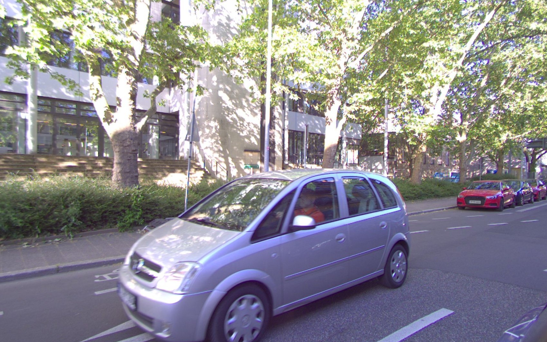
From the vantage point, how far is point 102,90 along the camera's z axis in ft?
28.5

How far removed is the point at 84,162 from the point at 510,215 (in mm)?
17959

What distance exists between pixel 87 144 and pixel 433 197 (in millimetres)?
22907

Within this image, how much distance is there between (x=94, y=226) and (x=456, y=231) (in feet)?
31.3

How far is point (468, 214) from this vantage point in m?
13.5

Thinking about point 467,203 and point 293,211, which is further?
point 467,203

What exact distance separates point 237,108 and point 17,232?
1471 centimetres

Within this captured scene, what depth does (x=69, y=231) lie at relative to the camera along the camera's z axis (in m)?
6.86

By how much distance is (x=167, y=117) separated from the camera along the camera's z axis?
88.0 feet

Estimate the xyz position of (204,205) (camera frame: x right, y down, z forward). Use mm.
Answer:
(-904, 427, 4099)

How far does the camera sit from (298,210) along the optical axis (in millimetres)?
4091

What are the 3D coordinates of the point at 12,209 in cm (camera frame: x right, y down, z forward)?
(-523, 73, 615)

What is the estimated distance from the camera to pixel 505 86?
95.0ft

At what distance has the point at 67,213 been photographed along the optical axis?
6.77m

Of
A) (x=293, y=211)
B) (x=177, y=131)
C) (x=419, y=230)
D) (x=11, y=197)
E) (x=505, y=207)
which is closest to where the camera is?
(x=293, y=211)

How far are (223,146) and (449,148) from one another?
44599 millimetres

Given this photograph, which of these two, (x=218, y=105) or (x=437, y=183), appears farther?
(x=437, y=183)

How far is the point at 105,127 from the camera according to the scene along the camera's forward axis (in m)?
8.40

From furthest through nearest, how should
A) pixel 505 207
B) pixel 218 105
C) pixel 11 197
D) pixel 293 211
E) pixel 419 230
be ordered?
pixel 218 105
pixel 505 207
pixel 419 230
pixel 11 197
pixel 293 211

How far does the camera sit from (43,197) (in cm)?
680

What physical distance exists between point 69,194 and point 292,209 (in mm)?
5365

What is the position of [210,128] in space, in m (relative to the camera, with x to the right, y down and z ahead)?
(-3.77, -2.44, 18.89)

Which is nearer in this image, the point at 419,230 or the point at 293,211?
the point at 293,211
